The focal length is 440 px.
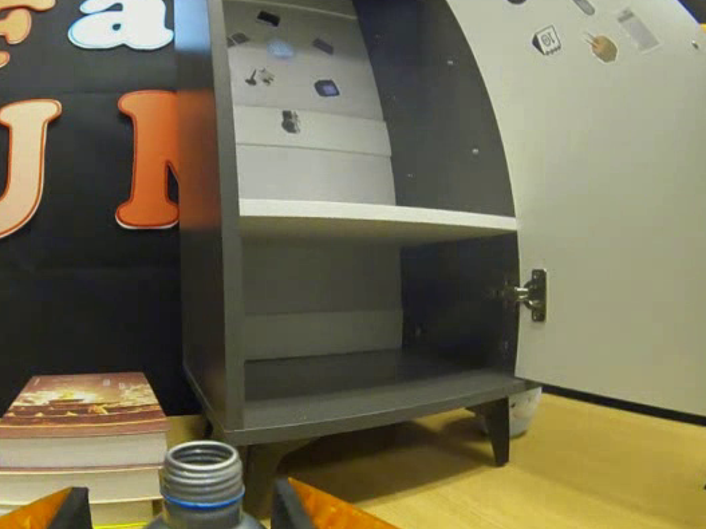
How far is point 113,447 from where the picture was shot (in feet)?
0.998

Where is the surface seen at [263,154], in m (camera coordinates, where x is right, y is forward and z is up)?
(-0.127, 0.626, 0.191)

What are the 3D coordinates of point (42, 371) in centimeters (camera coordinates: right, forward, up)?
(-52.5, 57.3, -21.5)

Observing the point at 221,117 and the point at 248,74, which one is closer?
the point at 221,117

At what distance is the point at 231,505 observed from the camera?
10.9 centimetres

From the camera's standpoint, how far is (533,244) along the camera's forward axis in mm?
463

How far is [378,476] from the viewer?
1.544 feet

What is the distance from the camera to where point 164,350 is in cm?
66.4

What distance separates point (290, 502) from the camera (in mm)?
122

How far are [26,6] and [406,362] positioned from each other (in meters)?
1.098

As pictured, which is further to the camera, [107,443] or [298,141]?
[298,141]

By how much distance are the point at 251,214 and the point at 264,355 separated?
32.6 centimetres

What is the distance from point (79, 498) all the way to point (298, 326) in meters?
0.512

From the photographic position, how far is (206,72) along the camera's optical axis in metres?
0.341

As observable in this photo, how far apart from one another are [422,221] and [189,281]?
0.288 meters

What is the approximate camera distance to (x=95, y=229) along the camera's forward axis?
61.4 cm

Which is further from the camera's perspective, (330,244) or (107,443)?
(330,244)

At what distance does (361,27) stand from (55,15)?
2.116 ft

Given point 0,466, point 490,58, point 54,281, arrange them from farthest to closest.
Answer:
point 54,281 → point 490,58 → point 0,466

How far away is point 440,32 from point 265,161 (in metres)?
0.370

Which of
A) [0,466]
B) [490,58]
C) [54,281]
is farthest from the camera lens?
[54,281]

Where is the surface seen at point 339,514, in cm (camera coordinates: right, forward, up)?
(0.4, 11.5, -8.8)

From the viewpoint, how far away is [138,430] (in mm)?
313
